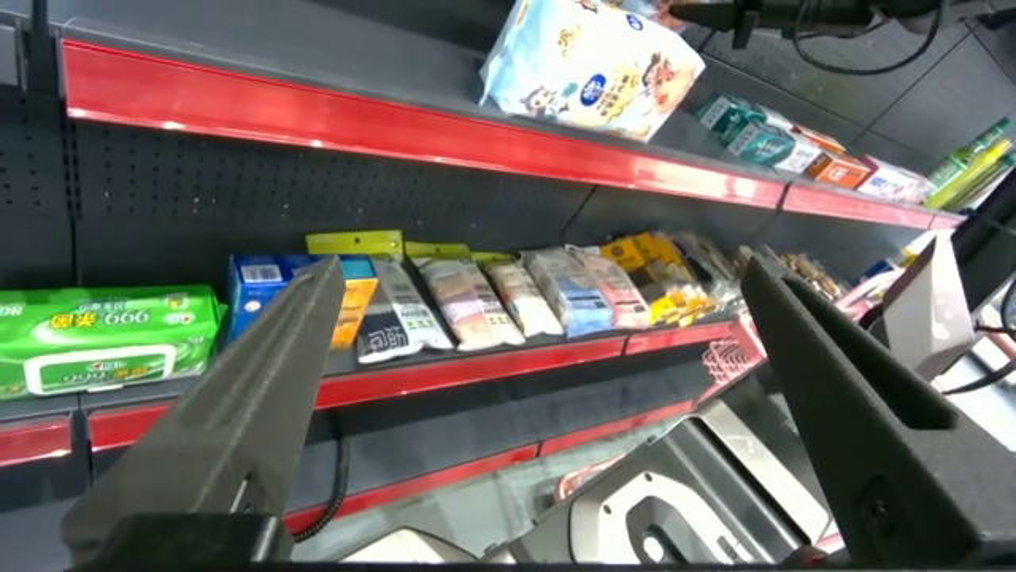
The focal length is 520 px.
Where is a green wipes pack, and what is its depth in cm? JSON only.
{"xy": [89, 339], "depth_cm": 51.5}
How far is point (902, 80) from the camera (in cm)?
126.2
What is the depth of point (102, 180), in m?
0.592
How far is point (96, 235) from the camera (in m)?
0.639
